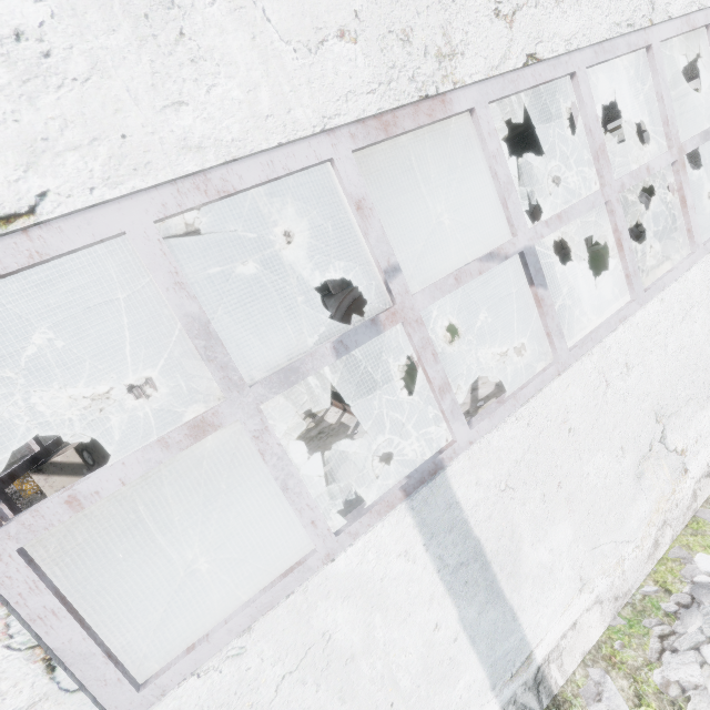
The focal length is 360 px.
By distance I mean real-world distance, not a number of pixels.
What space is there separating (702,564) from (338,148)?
5413 millimetres

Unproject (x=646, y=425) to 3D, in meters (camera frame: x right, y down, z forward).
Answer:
(3.11, 0.75, 3.79)

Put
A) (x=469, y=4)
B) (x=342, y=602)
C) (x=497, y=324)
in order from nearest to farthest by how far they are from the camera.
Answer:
(x=342, y=602) → (x=469, y=4) → (x=497, y=324)

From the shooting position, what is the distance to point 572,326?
10.2 m

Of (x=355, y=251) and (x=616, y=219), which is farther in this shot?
(x=355, y=251)

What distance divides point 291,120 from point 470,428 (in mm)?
2525

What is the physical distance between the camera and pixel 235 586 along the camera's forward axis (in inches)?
213

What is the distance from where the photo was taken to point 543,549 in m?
3.21

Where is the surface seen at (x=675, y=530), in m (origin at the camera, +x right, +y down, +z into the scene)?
(3.71, 2.04, 4.11)

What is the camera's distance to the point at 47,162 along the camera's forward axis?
1688 mm

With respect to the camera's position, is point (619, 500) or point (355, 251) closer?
point (619, 500)

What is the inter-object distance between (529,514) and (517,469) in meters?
0.45

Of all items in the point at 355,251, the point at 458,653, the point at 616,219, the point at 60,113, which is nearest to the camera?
the point at 60,113

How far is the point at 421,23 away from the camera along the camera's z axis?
248cm

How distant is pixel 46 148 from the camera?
5.53 ft

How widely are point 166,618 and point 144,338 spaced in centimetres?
1777

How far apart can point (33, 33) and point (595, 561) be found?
559 cm

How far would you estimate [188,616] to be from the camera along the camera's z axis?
2.74 meters

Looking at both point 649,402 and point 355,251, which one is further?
point 355,251

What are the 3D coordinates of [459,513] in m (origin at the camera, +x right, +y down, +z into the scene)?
(0.83, 1.25, 2.80)

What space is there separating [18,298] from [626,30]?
9726 millimetres

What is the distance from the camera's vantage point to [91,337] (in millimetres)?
9859

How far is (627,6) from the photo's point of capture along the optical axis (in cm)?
338
